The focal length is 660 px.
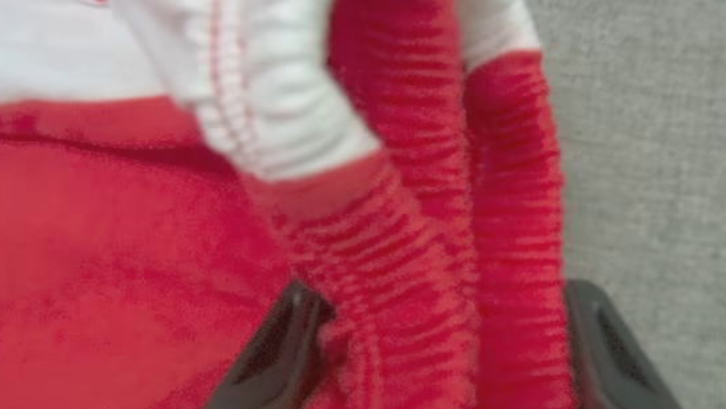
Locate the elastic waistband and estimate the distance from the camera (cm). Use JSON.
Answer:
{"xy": [399, 229], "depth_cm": 7.7}

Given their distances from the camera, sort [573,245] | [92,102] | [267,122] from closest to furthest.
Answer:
1. [267,122]
2. [573,245]
3. [92,102]

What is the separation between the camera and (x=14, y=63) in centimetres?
12.4

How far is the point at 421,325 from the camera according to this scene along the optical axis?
0.258 feet

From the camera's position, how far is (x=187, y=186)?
116mm

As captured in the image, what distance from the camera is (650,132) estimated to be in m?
0.106

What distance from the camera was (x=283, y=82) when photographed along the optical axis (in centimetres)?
6.5

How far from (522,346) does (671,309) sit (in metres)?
0.023

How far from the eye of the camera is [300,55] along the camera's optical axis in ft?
0.215

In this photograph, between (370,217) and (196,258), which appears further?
(196,258)

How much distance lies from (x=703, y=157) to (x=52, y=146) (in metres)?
0.112

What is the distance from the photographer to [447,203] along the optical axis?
8.3 centimetres

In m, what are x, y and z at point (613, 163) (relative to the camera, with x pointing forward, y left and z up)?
(0.104, -0.041, 0.007)

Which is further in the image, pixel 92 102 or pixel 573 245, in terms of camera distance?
pixel 92 102

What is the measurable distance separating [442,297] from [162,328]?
0.048m

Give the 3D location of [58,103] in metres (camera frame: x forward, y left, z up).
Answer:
(0.118, 0.051, 0.017)

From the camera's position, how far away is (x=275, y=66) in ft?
0.214

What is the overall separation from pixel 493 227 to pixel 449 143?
0.019 m
